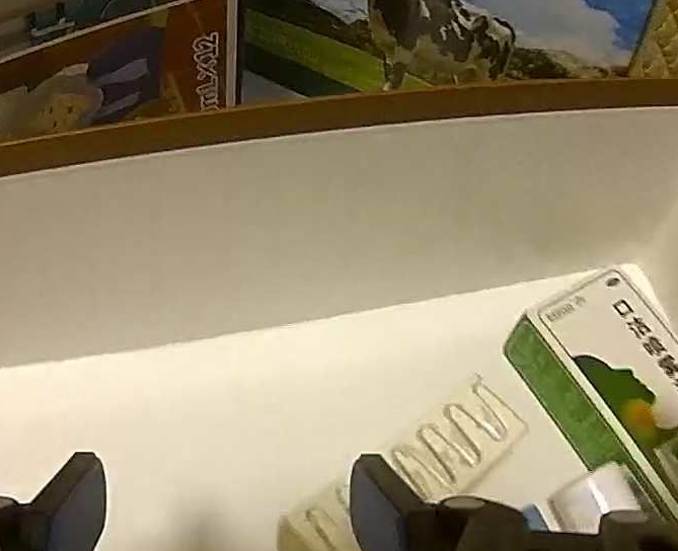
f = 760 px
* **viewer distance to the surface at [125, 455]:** 10.5 in
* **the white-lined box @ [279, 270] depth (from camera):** 10.9 in
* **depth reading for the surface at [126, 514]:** 10.0 in
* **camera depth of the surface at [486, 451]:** 9.3 in
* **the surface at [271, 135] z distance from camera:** 8.8 in
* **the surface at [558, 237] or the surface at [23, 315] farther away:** the surface at [558, 237]
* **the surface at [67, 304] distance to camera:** 10.2 in
